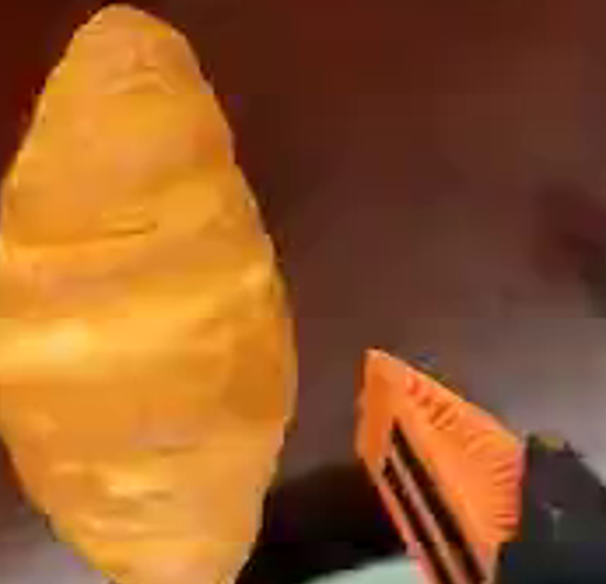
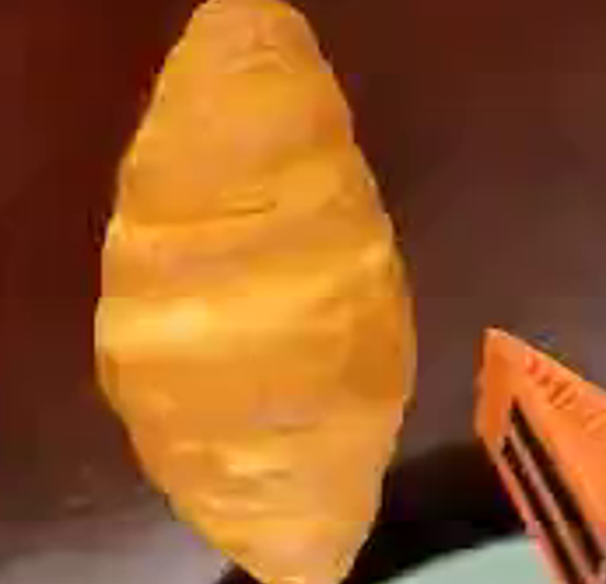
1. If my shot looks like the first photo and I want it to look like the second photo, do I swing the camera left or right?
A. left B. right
A.
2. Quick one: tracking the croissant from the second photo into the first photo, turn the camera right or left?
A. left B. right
A.
